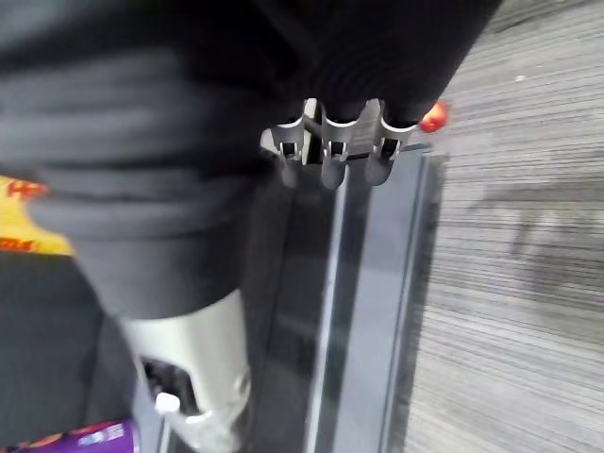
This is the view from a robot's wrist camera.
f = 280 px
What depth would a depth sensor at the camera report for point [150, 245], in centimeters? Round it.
6 centimetres.

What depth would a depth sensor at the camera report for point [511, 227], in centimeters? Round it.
53 centimetres.

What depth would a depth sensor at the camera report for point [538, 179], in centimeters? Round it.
52 centimetres.

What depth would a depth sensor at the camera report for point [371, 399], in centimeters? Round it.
51 centimetres.

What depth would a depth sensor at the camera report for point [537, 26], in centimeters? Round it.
55 centimetres.

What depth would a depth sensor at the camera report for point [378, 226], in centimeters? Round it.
56 centimetres.

